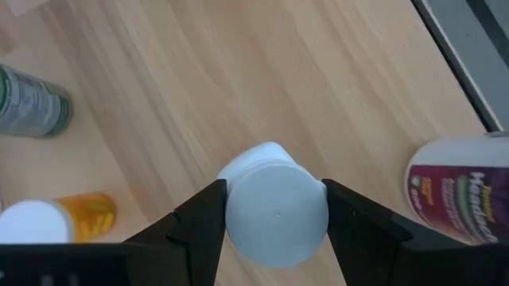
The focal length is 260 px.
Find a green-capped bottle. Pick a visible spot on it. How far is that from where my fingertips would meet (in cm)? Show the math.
Where the fingertips would meet: at (278, 188), depth ≈ 10.9 cm
Green-capped bottle: at (36, 106), depth ≈ 18.2 cm
Forward = object depth - fingertip depth = 18.2 - 10.9 = 7.3 cm
Right of the fingertips ≈ -16.5 cm
Down from the fingertips ≈ -4.6 cm
Total distance = √(forward² + right² + down²) = √(7.3² + (-16.5)² + (-4.6)²) = 18.6 cm
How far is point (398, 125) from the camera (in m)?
0.18
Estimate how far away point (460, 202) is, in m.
0.13
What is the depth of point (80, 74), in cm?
22.5
